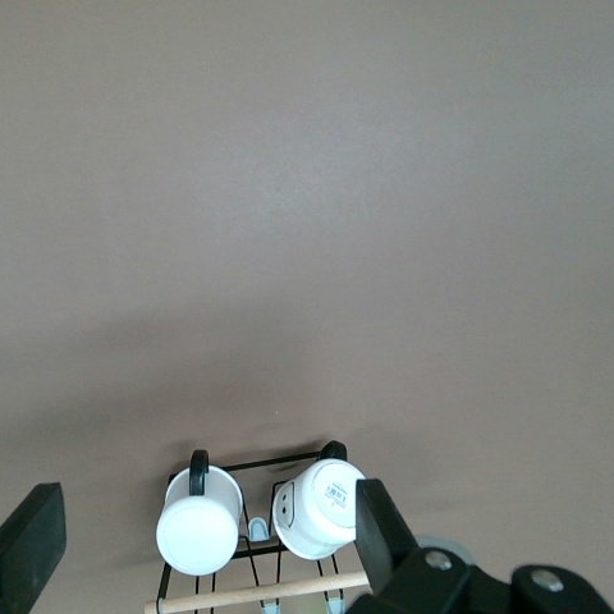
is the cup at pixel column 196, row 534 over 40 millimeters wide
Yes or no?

Yes.

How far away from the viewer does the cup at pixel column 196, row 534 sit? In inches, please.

It's 20.5 inches away.

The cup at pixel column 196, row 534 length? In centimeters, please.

My estimate is 11.7 centimeters.

